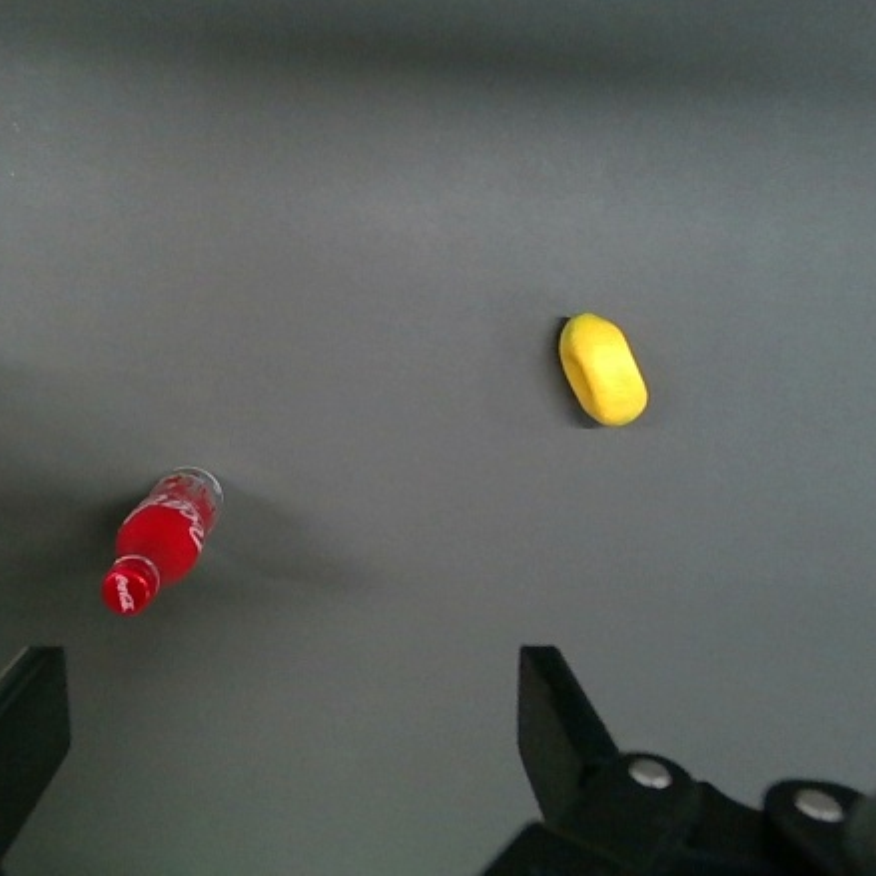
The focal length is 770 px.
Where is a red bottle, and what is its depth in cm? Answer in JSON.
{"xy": [160, 537], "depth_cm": 47.4}
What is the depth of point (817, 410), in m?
0.603
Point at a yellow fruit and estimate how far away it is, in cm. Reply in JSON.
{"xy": [595, 356], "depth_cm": 54.4}
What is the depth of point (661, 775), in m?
0.093
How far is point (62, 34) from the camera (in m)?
0.557
